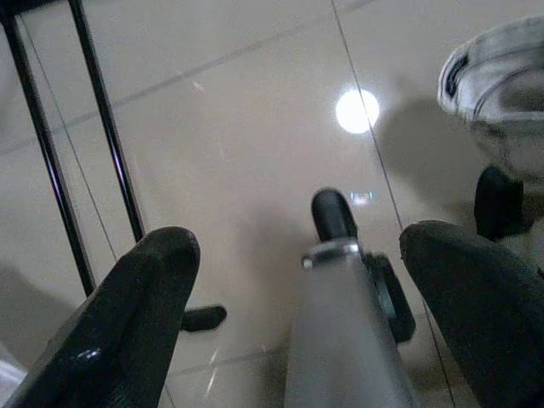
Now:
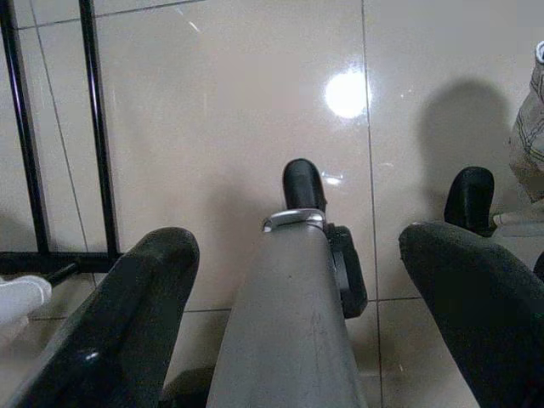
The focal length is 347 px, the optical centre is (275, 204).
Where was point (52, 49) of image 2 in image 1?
[79, 141]
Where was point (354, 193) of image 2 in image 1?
[379, 210]
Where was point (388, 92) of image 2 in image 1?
[389, 107]
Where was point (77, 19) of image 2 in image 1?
[96, 112]
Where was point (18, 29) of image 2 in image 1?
[51, 135]
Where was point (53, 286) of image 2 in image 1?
hidden
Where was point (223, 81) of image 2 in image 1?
[233, 133]
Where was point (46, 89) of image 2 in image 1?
[80, 177]
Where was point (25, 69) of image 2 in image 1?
[60, 163]
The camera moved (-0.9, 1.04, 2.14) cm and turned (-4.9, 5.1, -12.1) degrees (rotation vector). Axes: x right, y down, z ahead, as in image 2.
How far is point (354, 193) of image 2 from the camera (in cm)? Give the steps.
Same point in image 1: (379, 210)
Lens distortion: small
Corrected for the turn = (379, 210) rotated by (4.9, -5.1, 12.1) degrees = (346, 199)
Shift in x = 346 - 354 = -8 px, too small to triangulate
Estimated depth: about 61.6 cm
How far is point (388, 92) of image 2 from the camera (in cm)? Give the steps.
Same point in image 1: (389, 107)
Lens distortion: small
Corrected for the turn = (389, 107) rotated by (4.9, -5.1, 12.1) degrees = (379, 101)
Shift in x = 379 - 388 = -9 px, too small to triangulate
Estimated depth: about 57.4 cm
